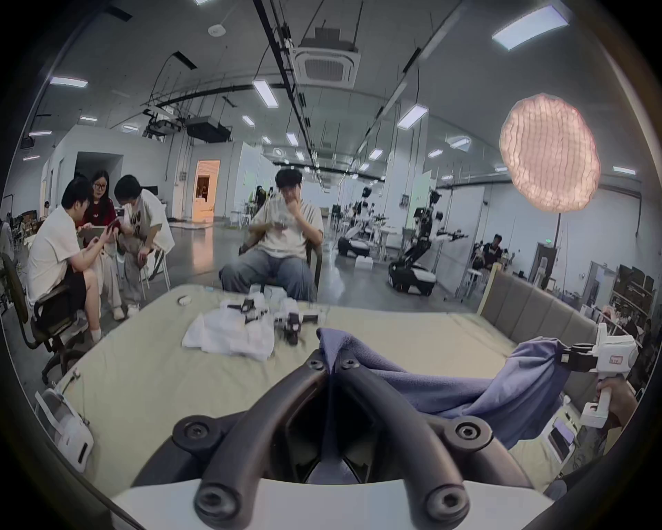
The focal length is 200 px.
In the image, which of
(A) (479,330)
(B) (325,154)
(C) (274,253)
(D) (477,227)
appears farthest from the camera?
(B) (325,154)

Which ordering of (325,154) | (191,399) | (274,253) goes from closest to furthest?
(191,399), (274,253), (325,154)

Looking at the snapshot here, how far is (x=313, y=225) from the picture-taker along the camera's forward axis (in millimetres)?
1508

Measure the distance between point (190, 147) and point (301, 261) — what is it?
762.9cm

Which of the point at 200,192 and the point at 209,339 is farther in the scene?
the point at 200,192

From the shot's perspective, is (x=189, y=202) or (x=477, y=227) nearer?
(x=477, y=227)

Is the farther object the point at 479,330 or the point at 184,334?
the point at 479,330

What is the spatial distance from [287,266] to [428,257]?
3.437m

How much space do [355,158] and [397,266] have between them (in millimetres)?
5823

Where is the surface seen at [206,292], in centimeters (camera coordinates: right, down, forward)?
(-67.3, 14.6, 90.5)

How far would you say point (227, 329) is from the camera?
0.616 metres

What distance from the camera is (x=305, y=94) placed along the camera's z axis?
475.6cm

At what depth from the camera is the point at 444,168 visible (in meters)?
6.291

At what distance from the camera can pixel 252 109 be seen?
16.432 feet

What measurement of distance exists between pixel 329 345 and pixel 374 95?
693.5cm

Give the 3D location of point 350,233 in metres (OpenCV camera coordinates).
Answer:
(0.420, -0.706, 4.253)

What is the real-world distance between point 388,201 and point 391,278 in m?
3.567

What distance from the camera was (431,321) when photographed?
3.313 ft

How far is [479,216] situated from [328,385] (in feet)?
10.358

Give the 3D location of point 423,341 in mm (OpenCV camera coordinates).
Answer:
(431, 357, 805)

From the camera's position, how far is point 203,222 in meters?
5.560

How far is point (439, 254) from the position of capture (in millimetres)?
3370

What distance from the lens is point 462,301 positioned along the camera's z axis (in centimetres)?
271.2
